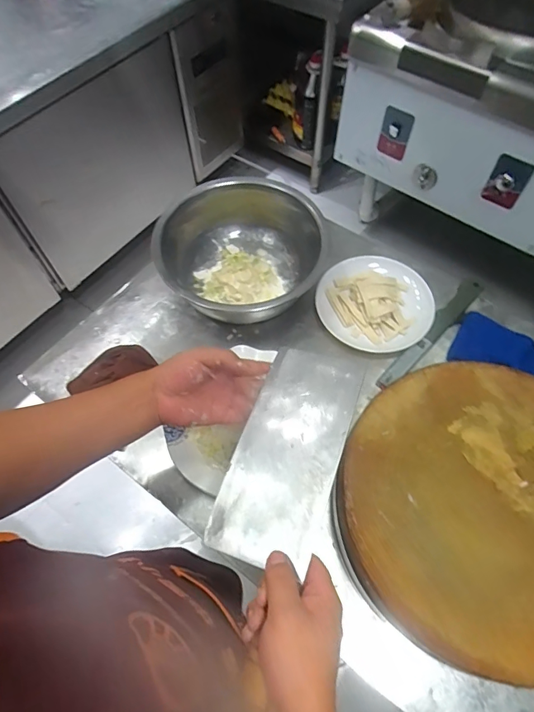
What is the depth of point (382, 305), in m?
0.708
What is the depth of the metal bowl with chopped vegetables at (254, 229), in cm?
74.8
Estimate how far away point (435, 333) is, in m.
0.707
